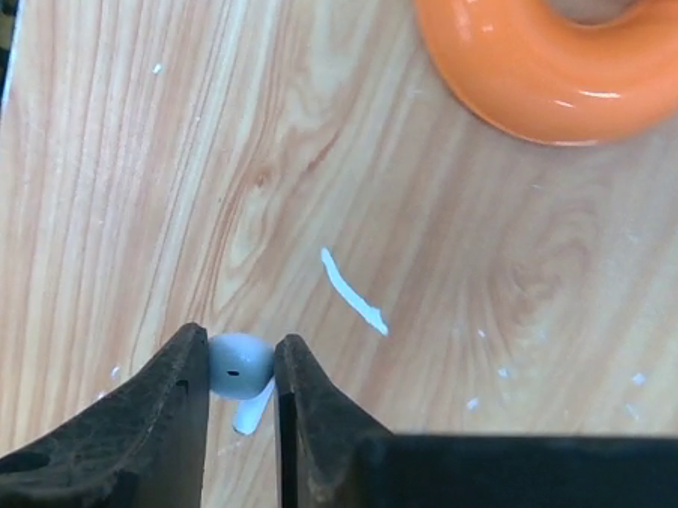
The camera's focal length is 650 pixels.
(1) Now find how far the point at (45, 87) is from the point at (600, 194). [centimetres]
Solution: ~16.1 centimetres
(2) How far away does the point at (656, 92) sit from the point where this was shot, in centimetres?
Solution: About 17.7 centimetres.
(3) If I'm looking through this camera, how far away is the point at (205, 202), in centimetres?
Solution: The point at (205, 202) sits about 18.3 centimetres away.
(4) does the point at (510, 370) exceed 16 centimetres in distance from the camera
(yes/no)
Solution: yes
